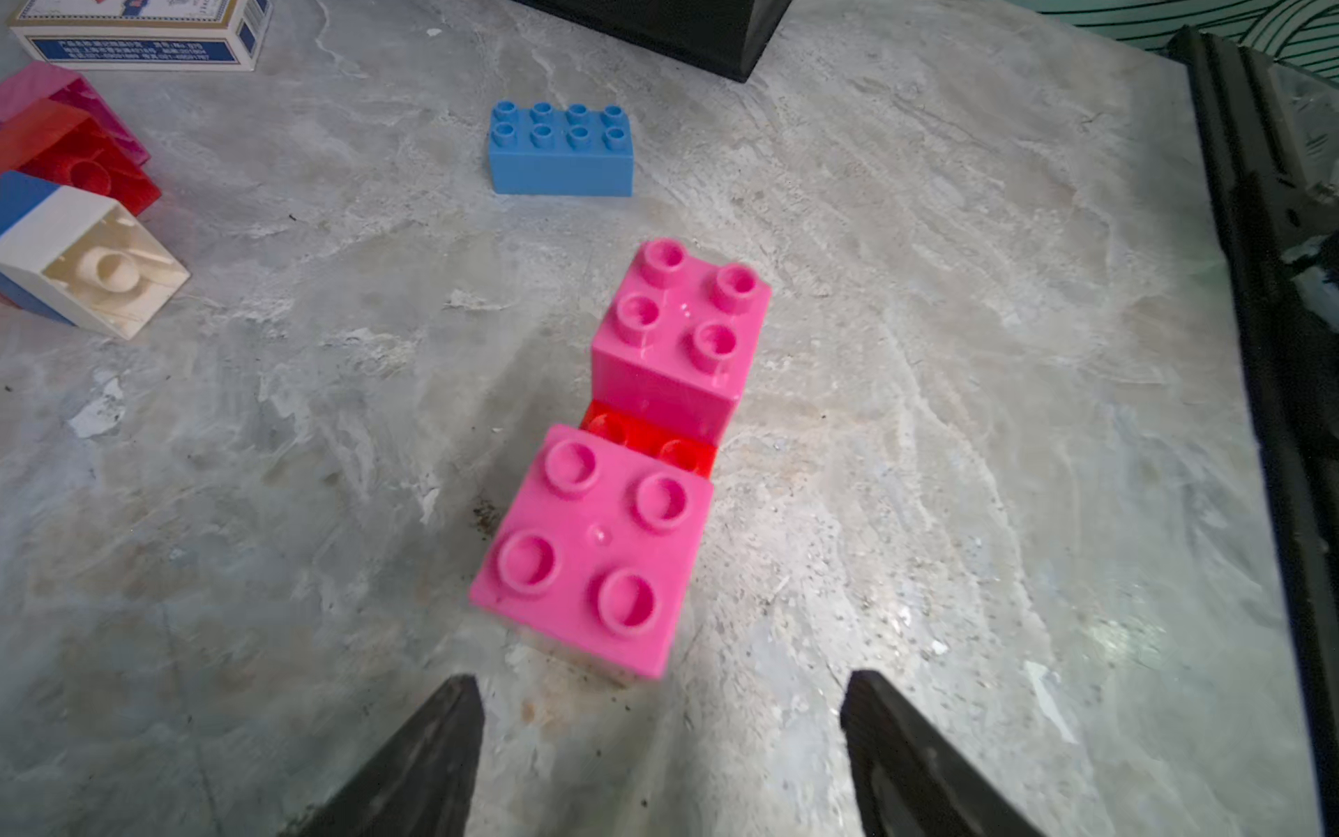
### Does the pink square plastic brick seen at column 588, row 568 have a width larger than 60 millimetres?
no

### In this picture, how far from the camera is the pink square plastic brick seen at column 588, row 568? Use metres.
0.074 metres

